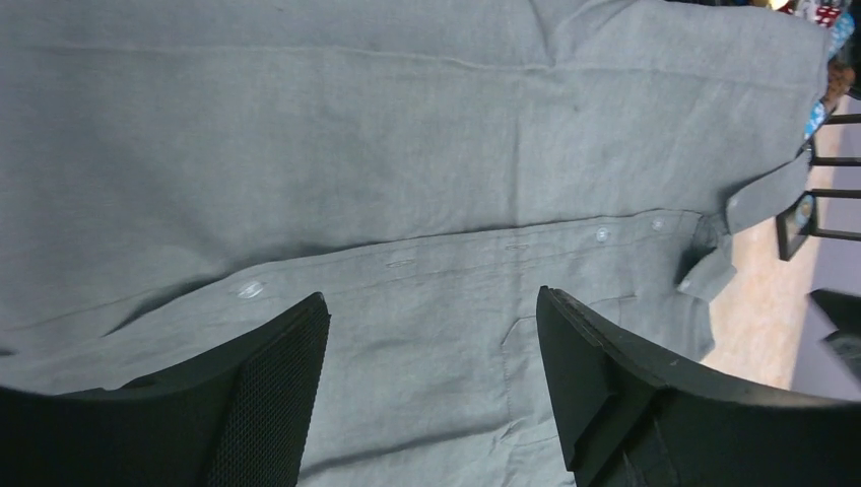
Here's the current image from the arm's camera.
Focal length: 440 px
Would shifting the clothing at (413, 159) to the right, in the camera's view, reduce its clearance from the pale button at (252, 288)?
A) yes B) no
B

In the camera's view, which way would the clothing at (413, 159) need to slide to line up with the pale button at (252, 288): right or left?
A) right B) left
B

With a gradient filter shading the lower part of the frame, which of the pale button at (252, 288) or the clothing at (413, 159) receives heavier shading?
A) the pale button B) the clothing
A

